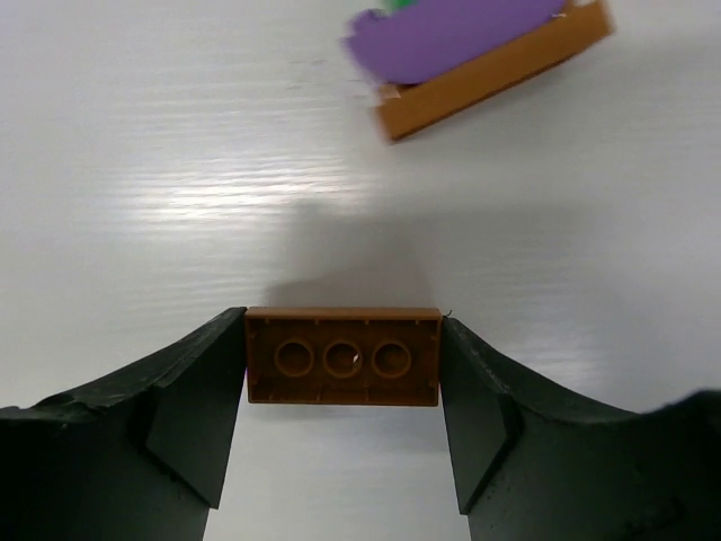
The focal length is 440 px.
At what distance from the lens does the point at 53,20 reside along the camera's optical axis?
0.152m

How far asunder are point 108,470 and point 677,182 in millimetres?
180

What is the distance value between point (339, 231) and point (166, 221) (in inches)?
2.59

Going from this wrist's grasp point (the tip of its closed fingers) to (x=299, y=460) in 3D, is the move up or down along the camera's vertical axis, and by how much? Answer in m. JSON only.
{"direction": "down", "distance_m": 0.061}

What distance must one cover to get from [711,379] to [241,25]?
213 mm

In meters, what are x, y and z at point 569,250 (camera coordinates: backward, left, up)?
(-0.158, -0.075, 0.009)

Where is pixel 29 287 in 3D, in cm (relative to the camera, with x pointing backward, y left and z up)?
(-17.6, 13.3, -0.5)

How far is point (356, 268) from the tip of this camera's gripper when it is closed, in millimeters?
25

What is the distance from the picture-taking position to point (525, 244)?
15.8 centimetres

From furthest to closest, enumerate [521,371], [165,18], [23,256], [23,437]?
[23,256], [165,18], [521,371], [23,437]

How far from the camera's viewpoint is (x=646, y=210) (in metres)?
0.153

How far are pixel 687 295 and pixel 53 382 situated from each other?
25.2cm

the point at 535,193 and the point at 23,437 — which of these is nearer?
the point at 23,437

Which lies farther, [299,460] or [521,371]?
[299,460]

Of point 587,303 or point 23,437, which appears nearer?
point 23,437

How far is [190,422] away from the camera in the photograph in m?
0.097

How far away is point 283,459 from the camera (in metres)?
0.185

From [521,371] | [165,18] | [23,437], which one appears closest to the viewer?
[23,437]

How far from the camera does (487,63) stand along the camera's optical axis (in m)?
0.118

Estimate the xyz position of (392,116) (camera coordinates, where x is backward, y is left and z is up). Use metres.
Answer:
(-0.123, -0.009, 0.044)

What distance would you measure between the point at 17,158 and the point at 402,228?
0.480 feet

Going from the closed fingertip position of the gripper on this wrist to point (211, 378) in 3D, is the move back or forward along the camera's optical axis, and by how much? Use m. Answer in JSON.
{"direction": "back", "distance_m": 0.040}

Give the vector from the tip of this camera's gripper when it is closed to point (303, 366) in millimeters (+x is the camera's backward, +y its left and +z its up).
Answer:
(12, 12, -12)

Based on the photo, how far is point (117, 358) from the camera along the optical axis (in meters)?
0.180

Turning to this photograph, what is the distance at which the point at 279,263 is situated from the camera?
166 mm

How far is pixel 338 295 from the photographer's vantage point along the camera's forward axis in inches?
6.59
